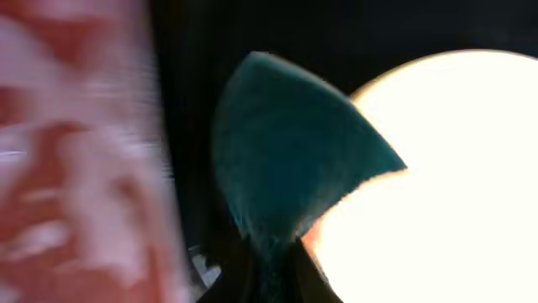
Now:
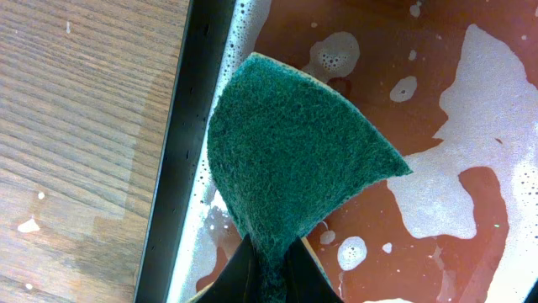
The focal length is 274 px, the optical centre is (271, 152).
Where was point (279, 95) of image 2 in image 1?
moved
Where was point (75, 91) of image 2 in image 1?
out of view
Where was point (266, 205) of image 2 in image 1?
moved
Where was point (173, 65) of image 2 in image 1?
out of view
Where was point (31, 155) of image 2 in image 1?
out of view
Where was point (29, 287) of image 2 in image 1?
out of view
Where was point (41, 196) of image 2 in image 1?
out of view
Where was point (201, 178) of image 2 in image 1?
out of view
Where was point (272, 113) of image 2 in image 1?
moved
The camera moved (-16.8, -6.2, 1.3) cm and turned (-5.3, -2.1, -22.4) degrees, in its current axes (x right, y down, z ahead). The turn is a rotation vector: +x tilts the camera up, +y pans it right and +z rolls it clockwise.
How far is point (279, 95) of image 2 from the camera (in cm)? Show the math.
Match in image 1: it moved, so can't triangulate
Depth by eye ≈ 8.4 cm
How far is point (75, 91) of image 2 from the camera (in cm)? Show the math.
Match in image 1: out of view, so can't triangulate
Depth by eye ≈ 13.8 cm
